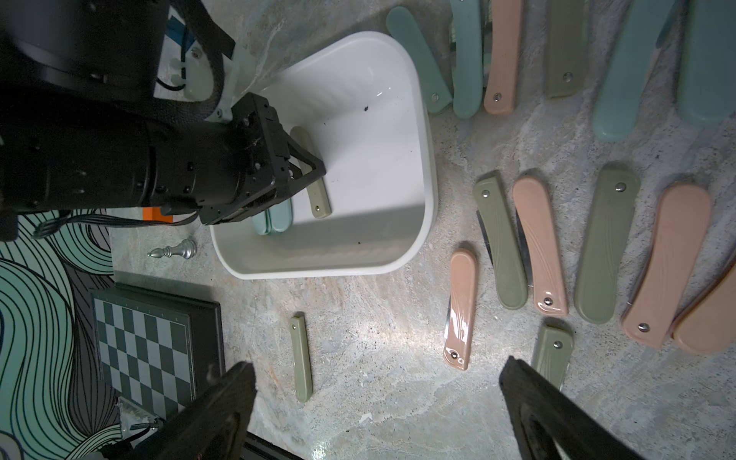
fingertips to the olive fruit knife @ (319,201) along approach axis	8 inches
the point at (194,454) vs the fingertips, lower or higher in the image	lower
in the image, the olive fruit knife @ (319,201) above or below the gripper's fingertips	above
